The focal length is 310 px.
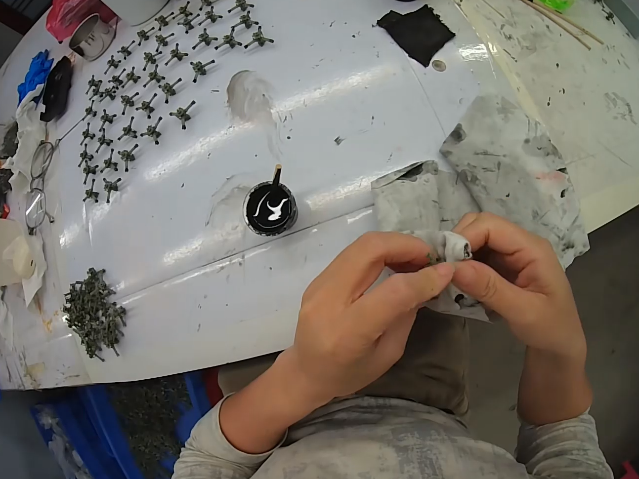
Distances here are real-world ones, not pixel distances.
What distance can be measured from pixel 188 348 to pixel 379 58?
1.038 feet

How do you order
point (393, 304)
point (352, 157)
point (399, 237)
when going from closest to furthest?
1. point (393, 304)
2. point (399, 237)
3. point (352, 157)

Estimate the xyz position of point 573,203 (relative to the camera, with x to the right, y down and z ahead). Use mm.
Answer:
(227, -34, 201)

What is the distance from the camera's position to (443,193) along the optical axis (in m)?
0.221

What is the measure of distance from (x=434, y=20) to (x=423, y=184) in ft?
0.604

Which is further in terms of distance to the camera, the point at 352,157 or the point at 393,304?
the point at 352,157

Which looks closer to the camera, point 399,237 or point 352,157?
point 399,237

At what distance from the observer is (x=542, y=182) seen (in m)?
0.209

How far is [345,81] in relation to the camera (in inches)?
9.30

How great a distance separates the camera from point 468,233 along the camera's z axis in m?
0.160

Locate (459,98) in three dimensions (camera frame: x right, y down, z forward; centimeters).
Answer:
(12.0, -12.5, 22.4)

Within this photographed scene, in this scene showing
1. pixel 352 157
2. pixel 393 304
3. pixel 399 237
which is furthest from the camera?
pixel 352 157

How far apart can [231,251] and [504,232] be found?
0.663ft

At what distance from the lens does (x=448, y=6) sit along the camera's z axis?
8.94 inches

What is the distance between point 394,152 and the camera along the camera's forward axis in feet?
0.754

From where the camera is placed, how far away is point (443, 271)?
148mm

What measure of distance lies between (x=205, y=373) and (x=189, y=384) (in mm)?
48

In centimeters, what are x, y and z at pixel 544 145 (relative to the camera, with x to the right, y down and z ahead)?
(19.4, -8.5, 20.2)

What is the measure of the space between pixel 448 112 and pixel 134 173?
30.2 centimetres

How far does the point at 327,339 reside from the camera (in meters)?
0.137

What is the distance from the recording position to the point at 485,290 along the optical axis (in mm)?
154

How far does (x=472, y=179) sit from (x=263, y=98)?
18.8cm
